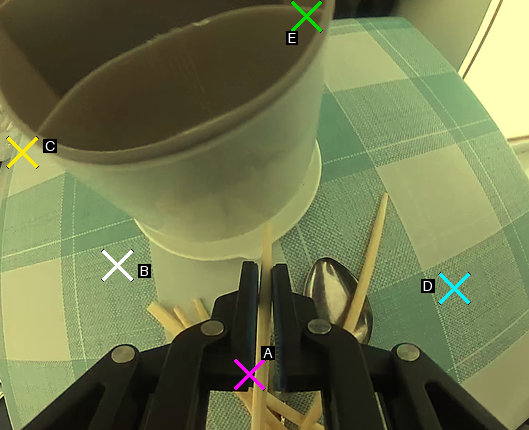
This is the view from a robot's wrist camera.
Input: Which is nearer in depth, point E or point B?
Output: point E
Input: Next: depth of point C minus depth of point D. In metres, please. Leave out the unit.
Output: 0.06
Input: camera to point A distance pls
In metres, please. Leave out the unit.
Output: 0.07
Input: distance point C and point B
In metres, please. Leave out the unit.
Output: 0.19
